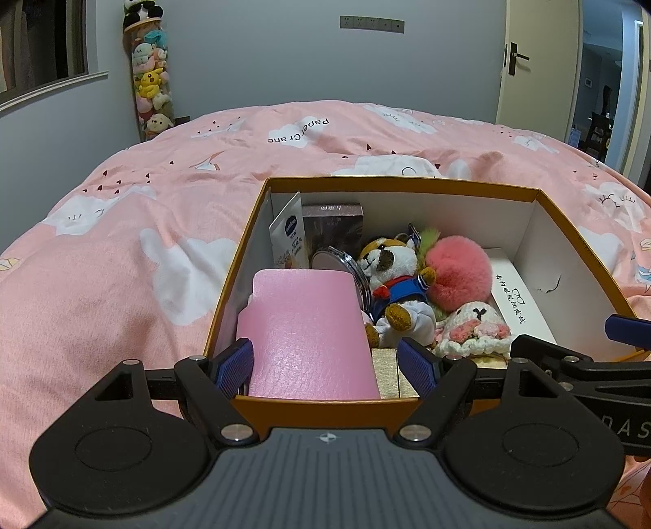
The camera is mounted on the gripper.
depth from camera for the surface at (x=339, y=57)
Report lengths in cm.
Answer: approx. 164.9 centimeters
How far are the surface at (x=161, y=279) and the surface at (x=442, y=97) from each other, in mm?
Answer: approx. 2195 millimeters
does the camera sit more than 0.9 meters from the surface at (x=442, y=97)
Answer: yep
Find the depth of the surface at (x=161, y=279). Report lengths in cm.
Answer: approx. 23.8 centimeters
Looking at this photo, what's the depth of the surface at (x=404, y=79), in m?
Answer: approx. 1.725 meters
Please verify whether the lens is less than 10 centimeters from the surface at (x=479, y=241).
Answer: nope
